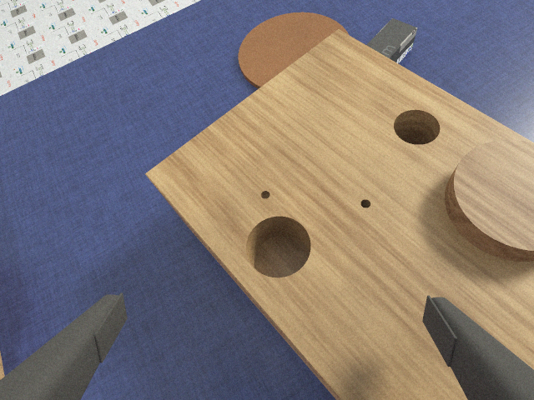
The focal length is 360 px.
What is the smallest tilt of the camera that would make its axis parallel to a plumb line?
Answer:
28°.
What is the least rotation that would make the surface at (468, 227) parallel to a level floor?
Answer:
90°.
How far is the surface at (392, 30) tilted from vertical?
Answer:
90°.
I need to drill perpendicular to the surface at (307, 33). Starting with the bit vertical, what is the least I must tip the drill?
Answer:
0°.
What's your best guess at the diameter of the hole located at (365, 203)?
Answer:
4 millimetres.
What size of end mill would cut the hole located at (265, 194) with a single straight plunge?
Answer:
4 millimetres.
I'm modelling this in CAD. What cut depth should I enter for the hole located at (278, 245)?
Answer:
23 millimetres.
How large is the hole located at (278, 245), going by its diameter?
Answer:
28 millimetres.
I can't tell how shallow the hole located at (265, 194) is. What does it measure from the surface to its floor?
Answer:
3 millimetres.
